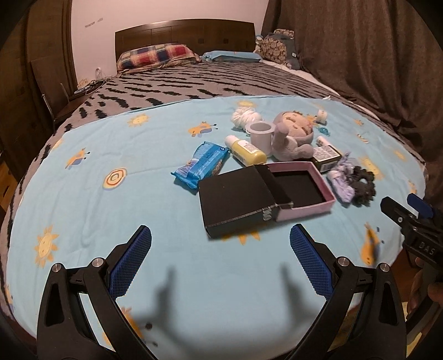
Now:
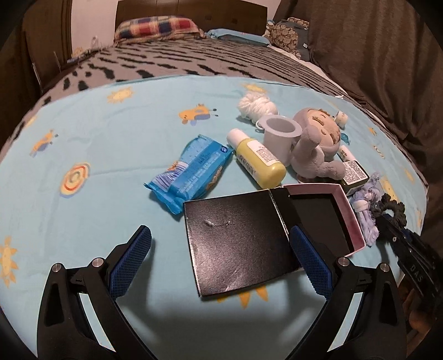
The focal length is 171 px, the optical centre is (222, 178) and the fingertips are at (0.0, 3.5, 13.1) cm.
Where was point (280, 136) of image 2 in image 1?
[260, 133]
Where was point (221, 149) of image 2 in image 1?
[220, 148]
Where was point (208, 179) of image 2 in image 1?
[212, 166]
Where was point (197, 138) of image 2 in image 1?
[203, 143]
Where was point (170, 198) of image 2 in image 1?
[188, 180]
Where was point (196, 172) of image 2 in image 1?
[204, 163]
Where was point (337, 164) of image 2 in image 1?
[306, 146]
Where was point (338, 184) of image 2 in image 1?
[310, 162]
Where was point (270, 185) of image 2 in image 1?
[254, 163]
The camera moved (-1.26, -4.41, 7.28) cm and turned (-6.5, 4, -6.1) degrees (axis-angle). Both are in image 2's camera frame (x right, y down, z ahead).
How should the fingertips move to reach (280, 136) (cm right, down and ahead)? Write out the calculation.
In image 1: (260, 133)
Lens distortion: small
Without the rotation = (260, 133) rotated by (6.5, -4, 6.1) degrees = (254, 116)
Disparity in x = 254 - 280 = -26 px
Pixels from centre = 254 - 222 = 32 px
Depth = (focal length * move right - pixels from centre * move ahead) / disparity = (171 * (-1.26) - 32 * 7.28) / (-26) = (-215.46 - 232.96) / (-26) = -448.42 / (-26) = 17.2 cm
Right of the camera ~ 6.3 cm
Down from the camera ~ -4.5 cm
Offset = (right, down, depth) - fingertips = (6.3, -4.5, 17.2) - (0.0, 3.5, 13.1) = (6.3, -8.0, 4.1) cm
Would closing now pinch that exact spot? no
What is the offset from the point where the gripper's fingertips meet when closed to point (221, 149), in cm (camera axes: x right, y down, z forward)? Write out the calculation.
In image 1: (220, 148)
Lens distortion: small
Without the rotation = (220, 148) rotated by (6.5, -4, 6.1) degrees = (212, 127)
Disparity in y = 127 - 149 = -22 px
Pixels from centre = 127 - 178 = -51 px
Depth = (focal length * move down - pixels from centre * move ahead) / disparity = (171 * (-4.41) - (-51) * 7.28) / (-22) = (-754.11 - (-371.28)) / (-22) = -382.83 / (-22) = 17.4 cm
Right of the camera = (x - centre x) * depth / focal length = (221 - 222) * 17.4 / 171 = -0.1 cm
Down from the camera = (y - centre y) * depth / focal length = (149 - 178) * 17.4 / 171 = -3.0 cm
Offset = (right, down, depth) - fingertips = (-0.1, -3.0, 17.4) - (0.0, 3.5, 13.1) = (-0.1, -6.5, 4.3) cm
Would closing now pinch that exact spot? no
